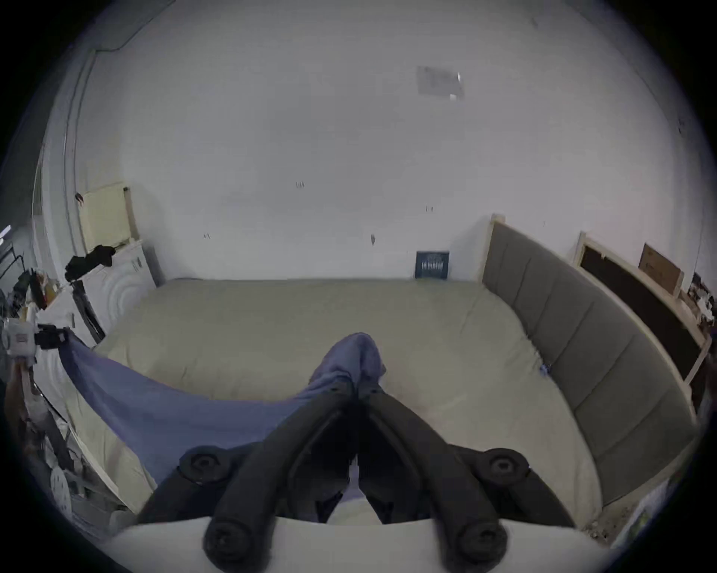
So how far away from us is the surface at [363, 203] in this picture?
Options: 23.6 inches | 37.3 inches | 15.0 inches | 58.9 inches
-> 37.3 inches
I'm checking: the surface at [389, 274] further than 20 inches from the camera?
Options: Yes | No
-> Yes
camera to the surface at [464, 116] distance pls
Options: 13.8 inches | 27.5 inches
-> 27.5 inches
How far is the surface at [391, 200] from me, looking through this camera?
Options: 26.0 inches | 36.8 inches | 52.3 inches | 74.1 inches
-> 36.8 inches
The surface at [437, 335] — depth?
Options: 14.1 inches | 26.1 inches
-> 26.1 inches
